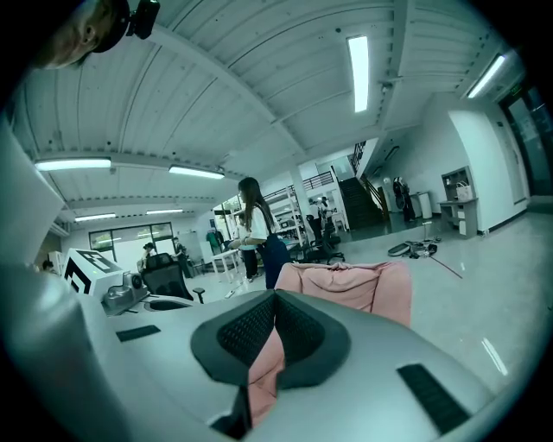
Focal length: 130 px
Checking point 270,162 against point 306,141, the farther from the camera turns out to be point 270,162.
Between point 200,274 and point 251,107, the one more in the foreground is point 251,107.
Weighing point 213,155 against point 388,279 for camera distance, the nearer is point 388,279.
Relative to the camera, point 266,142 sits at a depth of 2.4 m.
